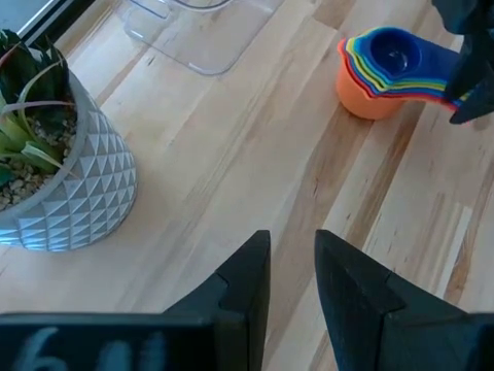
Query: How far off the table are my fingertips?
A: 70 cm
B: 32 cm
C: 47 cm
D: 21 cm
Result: D
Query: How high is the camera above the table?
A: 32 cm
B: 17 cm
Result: A
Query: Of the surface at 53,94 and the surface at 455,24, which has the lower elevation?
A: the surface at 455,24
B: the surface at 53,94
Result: B
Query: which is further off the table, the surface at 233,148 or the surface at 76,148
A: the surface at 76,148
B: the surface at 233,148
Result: A
